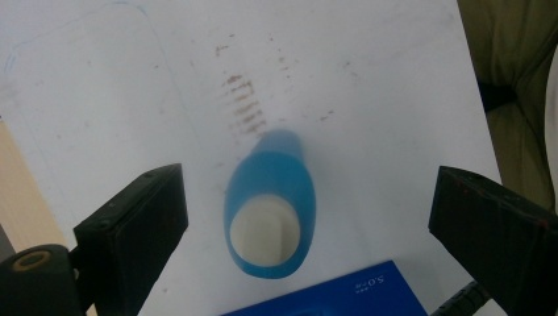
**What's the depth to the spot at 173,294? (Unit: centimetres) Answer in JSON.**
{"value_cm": 34.6}

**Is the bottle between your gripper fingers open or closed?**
Closed, with its cap on

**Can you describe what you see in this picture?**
A blue bottle with a white top is on a scuffed white surface between two black gripper fingers, with part of a flat blue item at the bottom edge and olive-coloured fabric at the upper right.

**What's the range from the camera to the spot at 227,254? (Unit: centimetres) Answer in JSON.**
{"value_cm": 33.4}

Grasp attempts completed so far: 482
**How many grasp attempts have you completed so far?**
482 grasp attempts

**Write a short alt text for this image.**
A blue bottle with a white cap on a marked white surface, seen from above between black gripper fingers.

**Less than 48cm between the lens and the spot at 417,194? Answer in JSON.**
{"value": true}

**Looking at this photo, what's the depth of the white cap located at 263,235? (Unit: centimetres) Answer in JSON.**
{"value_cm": 13.0}

